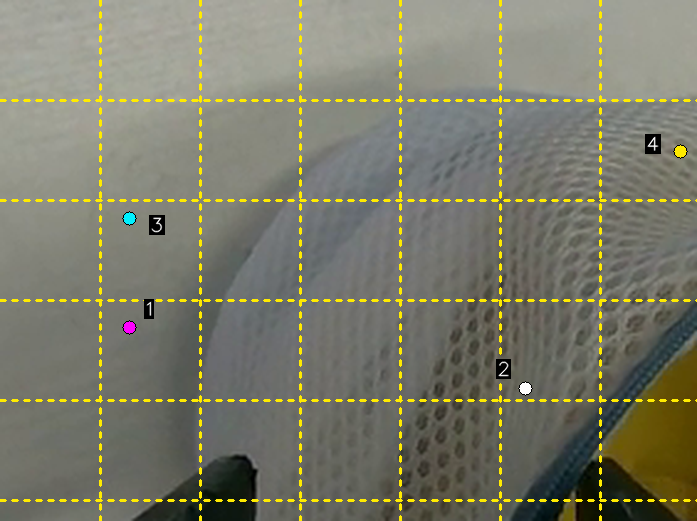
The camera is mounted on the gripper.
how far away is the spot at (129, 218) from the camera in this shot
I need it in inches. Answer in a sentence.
Seen from the camera, the spot at (129, 218) lies at a depth of 9.5 inches.
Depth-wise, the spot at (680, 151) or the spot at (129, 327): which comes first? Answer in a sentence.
Between the spot at (680, 151) and the spot at (129, 327), the one that comes first in depth is the spot at (680, 151).
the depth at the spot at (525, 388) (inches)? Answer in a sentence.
The spot at (525, 388) appears at a camera distance of 5.9 inches.
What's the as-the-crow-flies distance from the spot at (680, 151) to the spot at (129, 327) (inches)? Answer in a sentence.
Taking depth into account, the spot at (680, 151) and the spot at (129, 327) are 5.4 inches apart.
